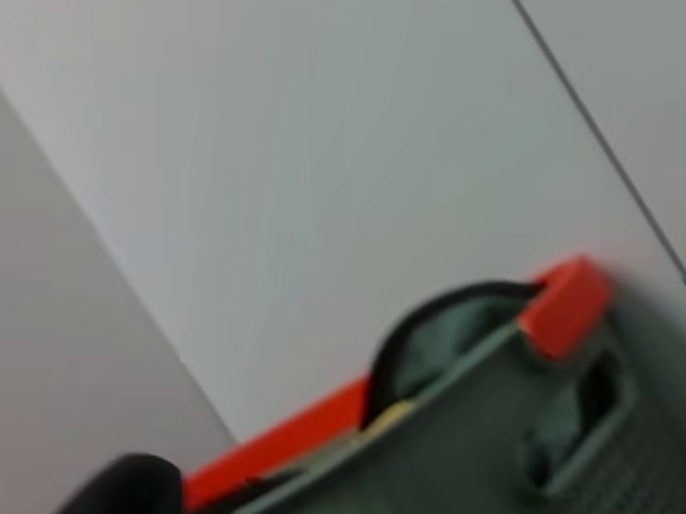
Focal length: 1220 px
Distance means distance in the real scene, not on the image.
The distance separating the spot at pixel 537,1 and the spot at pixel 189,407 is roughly 16.8 in.
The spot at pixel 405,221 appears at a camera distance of 27.4 in.
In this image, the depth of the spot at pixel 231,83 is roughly 29.7 in.
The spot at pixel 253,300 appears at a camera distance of 32.3 in.
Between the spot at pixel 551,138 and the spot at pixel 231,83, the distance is 8.9 in.
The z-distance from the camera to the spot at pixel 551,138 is 24.1 in.
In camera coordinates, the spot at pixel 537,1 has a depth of 23.3 in.
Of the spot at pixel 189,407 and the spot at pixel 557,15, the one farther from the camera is the spot at pixel 189,407.
